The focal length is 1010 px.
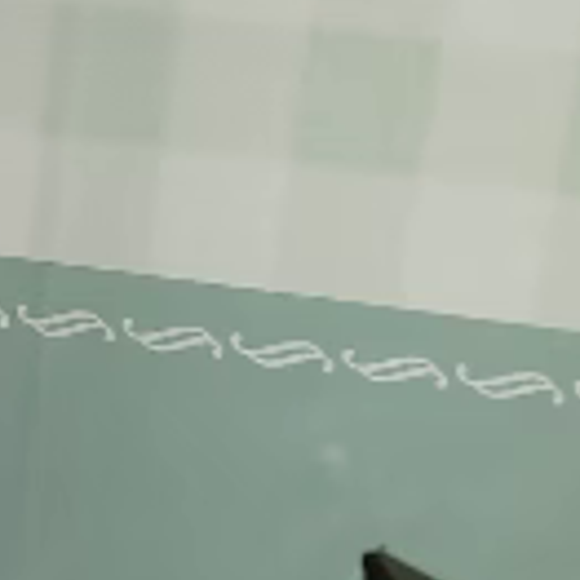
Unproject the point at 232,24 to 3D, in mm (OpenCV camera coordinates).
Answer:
(-18, -80, 314)

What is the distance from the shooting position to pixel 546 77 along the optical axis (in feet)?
1.04

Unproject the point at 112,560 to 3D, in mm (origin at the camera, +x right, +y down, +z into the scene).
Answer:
(-59, 90, 329)

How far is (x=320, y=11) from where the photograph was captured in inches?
12.36

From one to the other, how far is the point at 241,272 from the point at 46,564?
11.8cm

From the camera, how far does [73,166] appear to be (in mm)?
318

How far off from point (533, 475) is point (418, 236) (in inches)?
3.28

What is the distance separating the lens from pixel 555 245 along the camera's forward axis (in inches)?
12.61

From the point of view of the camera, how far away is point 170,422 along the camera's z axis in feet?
1.06

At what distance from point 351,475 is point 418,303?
5.9 centimetres

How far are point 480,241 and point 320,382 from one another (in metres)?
0.07

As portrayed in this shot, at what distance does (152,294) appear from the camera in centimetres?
32.1

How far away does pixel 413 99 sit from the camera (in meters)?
0.32

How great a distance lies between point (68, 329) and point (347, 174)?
100 mm

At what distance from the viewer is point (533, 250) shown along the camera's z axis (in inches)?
12.61

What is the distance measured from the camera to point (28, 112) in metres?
0.32

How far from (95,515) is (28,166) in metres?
0.12

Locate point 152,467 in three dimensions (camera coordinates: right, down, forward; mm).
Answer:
(-44, 58, 326)
